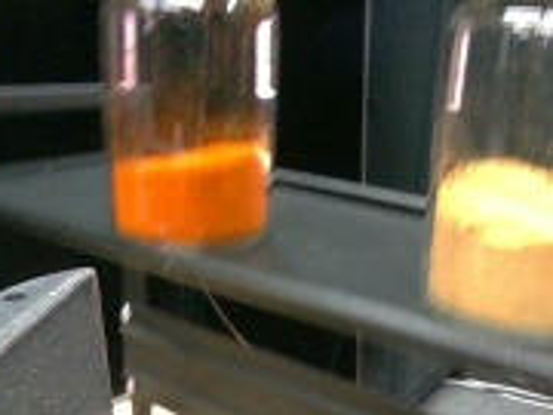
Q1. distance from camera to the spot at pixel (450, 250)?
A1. 158 millimetres

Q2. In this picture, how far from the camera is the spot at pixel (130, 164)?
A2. 209 millimetres

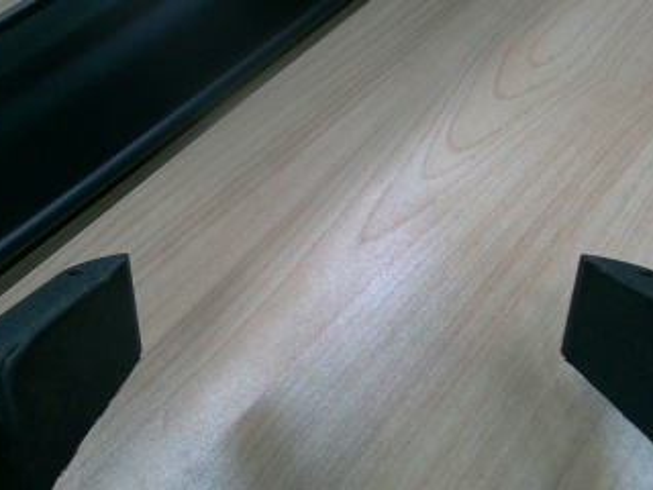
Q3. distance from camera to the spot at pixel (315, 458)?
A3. 126 millimetres

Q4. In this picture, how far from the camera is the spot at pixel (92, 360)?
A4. 75 millimetres

